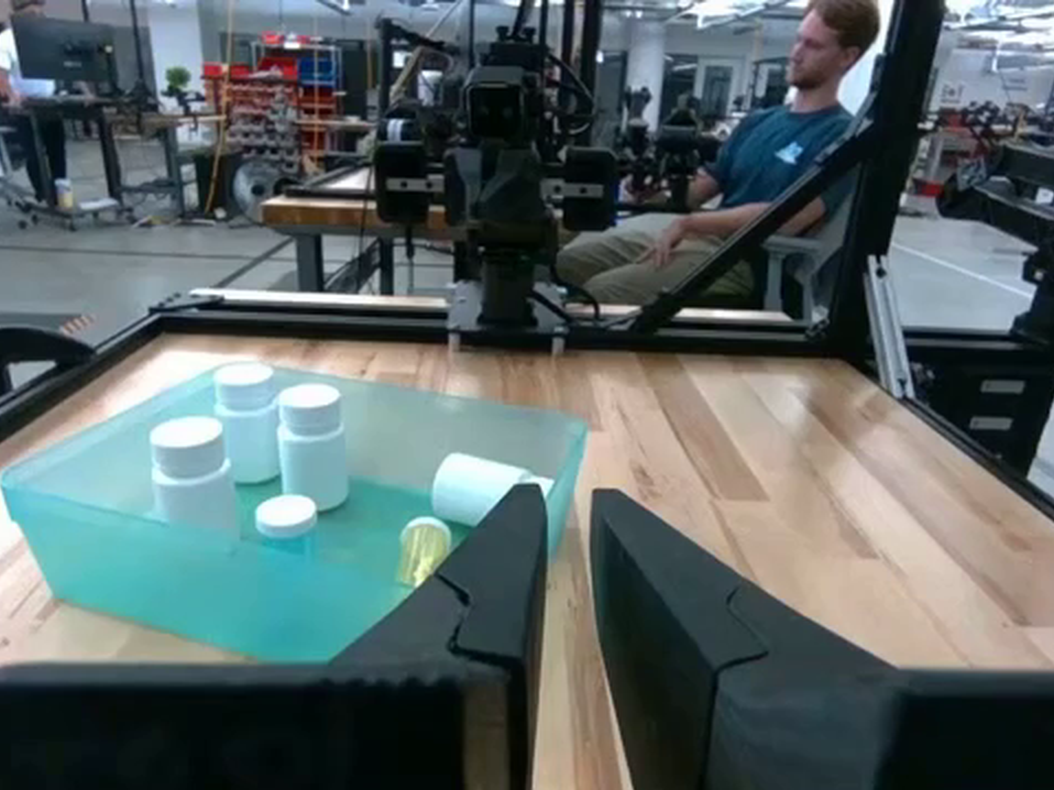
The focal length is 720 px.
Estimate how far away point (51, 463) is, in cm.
36.1
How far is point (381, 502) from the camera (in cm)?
46.6
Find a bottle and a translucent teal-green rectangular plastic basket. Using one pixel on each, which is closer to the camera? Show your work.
Bottle: pixel (311, 403), depth ≈ 42.9 cm
Translucent teal-green rectangular plastic basket: pixel (276, 604), depth ≈ 31.5 cm
Comparison: 31.5 < 42.9
Closer to the camera: translucent teal-green rectangular plastic basket
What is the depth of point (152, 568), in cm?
33.0
